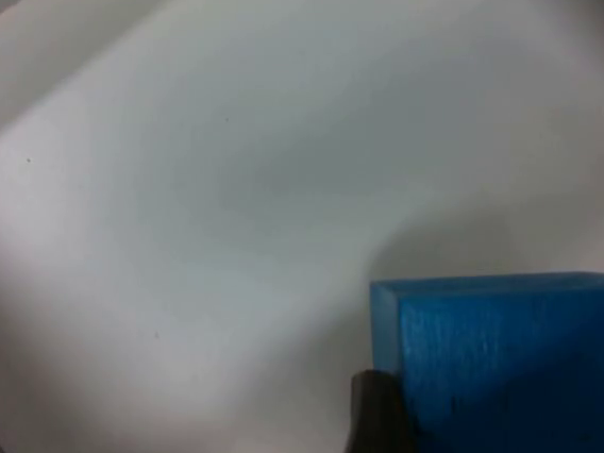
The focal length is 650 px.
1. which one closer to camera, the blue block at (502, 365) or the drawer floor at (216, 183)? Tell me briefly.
Should be the blue block.
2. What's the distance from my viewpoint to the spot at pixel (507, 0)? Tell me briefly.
Roughly 182 mm.
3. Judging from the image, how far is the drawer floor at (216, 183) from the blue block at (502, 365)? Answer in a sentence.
I'd say 95 mm.
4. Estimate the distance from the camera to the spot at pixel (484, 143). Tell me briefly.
Depth: 178 mm.
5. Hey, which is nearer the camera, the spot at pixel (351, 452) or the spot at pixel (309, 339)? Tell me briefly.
The spot at pixel (351, 452), it seems.
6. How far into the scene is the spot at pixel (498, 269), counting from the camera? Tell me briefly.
173 mm from the camera.
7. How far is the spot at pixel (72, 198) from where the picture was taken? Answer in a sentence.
The depth is 169 mm.
